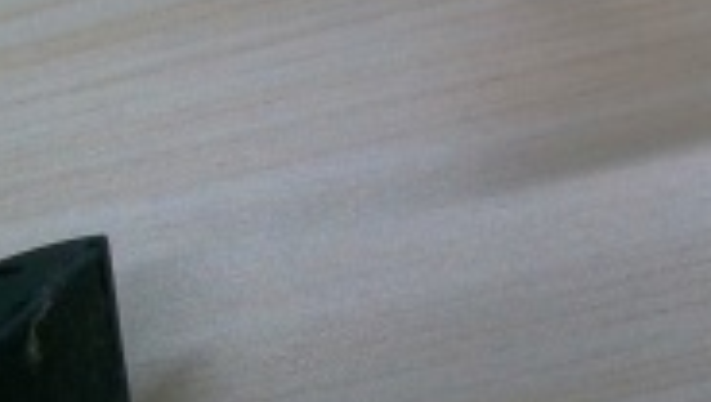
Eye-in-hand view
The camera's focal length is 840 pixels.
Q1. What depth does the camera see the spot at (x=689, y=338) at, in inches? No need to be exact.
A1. 4 in

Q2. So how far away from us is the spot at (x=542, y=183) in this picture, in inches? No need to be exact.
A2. 5 in

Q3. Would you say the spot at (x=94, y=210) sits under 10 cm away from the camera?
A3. no

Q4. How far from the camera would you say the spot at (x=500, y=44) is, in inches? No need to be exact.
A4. 5 in

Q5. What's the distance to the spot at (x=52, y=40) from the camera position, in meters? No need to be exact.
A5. 0.15 m

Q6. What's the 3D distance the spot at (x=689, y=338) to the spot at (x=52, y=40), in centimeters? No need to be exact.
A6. 11 cm

